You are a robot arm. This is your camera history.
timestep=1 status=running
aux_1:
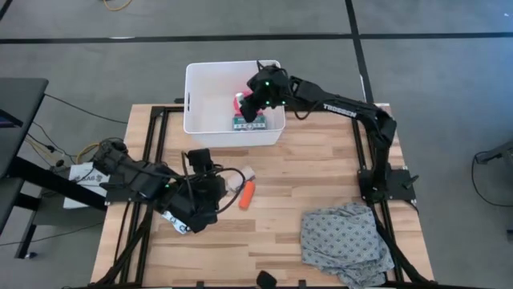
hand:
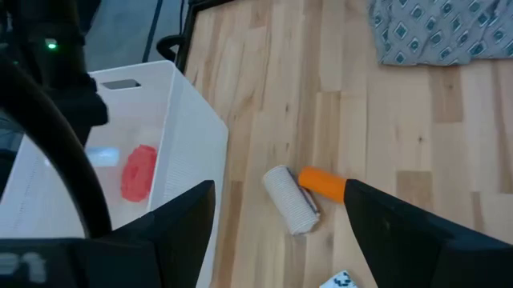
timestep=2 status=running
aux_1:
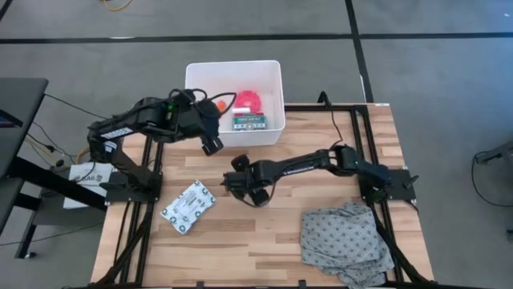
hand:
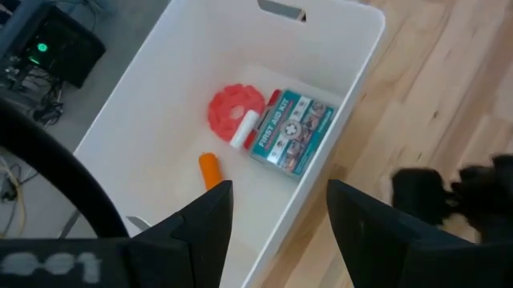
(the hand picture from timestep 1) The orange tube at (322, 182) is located 0.315 metres from the end effector's fingertips.
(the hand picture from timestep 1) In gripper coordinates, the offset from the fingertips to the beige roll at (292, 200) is 0.044 metres right, 0.167 metres down and 0.263 metres forward.
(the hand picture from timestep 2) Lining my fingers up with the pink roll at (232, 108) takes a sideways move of 0.062 metres left.
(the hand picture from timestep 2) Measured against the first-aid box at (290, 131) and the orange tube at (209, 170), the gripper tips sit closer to the first-aid box.
